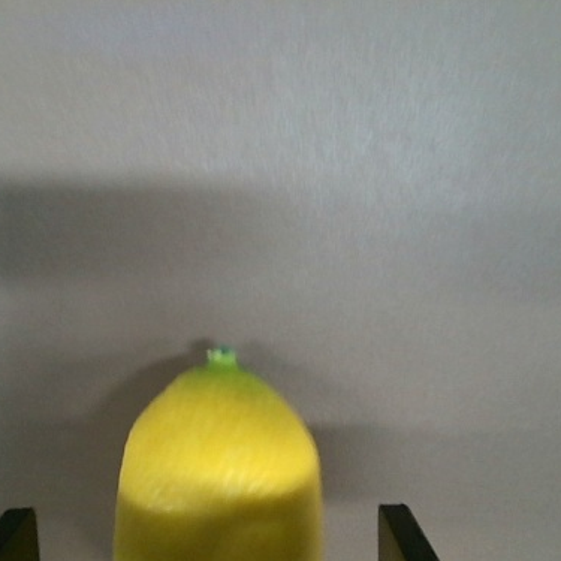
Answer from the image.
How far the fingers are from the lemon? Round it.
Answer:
about 2 cm
